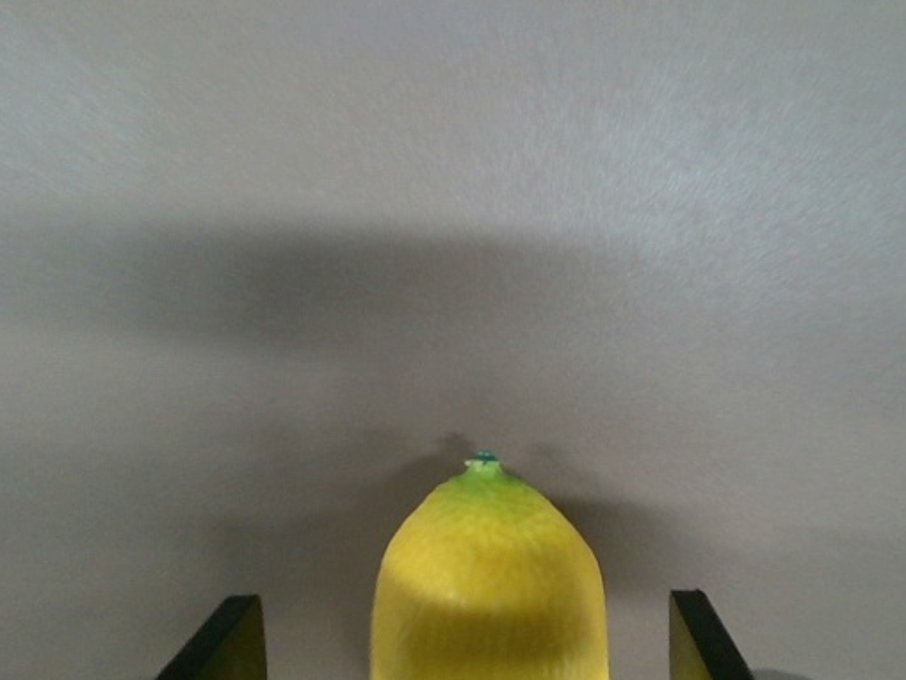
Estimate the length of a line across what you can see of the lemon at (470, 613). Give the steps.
Actual size: about 5.3 cm
Opposite edges: (372, 613), (604, 613)
Apparent size = 604 - 372 = 232 px
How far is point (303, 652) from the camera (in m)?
0.21
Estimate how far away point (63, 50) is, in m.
0.18
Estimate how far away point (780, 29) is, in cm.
17.7
